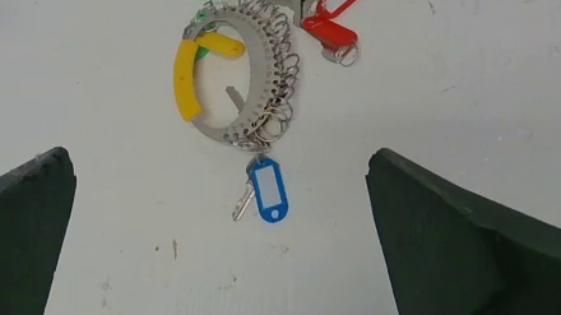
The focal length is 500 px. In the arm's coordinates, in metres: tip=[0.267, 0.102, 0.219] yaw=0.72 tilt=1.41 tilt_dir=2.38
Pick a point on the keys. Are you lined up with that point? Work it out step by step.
Keys: at (264, 186)
Going straight down, the gripper lands at: (374, 272)
Offset right in the picture ≈ -0.071 m
Offset up in the picture ≈ 0.066 m
Picture right, in the arm's axes = (cos(yaw), sin(yaw)) = (cos(0.72), sin(0.72)) = (0.752, 0.659)
Picture up, in the arm's axes = (-sin(yaw), cos(yaw)) = (-0.659, 0.752)
Move = offset right × picture right + offset up × picture up = -0.071 × (0.752, 0.659) + 0.066 × (-0.659, 0.752) = (-0.097, 0.003) m
Goal = tip + move = (0.267, 0.102) + (-0.097, 0.003) = (0.170, 0.105) m
Length of the move = √((-0.097)² + 0.003²) = 0.097 m
Lined up (within 0.02 m)? 0.097 ≥ 0.02, so no
